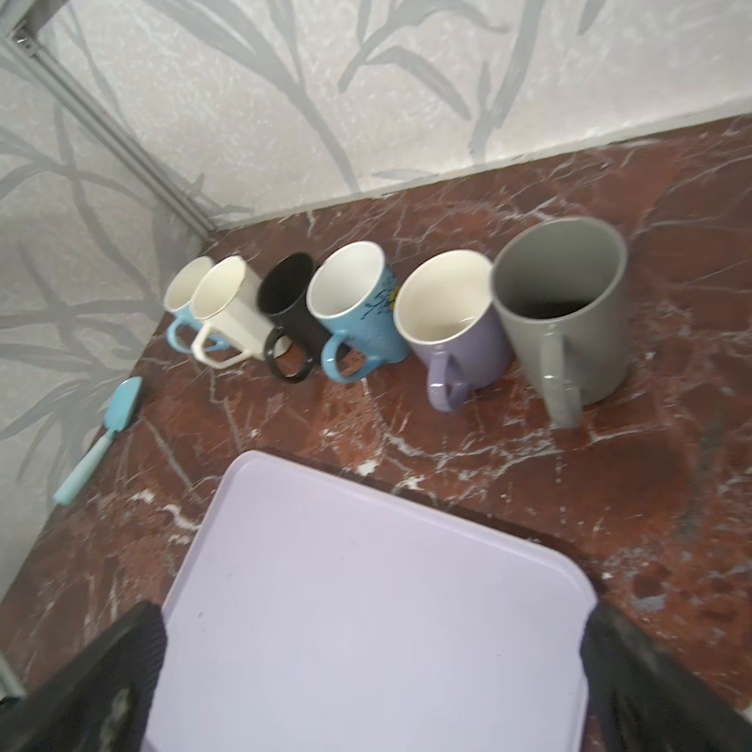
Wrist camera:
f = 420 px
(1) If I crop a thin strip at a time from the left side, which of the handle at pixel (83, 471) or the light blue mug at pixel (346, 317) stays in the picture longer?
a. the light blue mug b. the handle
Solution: a. the light blue mug
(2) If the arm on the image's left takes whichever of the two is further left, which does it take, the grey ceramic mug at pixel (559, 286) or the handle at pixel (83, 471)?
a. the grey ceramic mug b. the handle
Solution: b. the handle
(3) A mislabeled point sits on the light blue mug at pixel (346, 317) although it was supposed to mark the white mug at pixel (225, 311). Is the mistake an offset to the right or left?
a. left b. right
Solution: b. right
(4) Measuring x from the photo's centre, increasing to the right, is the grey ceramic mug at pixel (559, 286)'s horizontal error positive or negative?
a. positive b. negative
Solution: a. positive
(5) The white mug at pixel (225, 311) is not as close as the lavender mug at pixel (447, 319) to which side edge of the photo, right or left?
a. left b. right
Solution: b. right
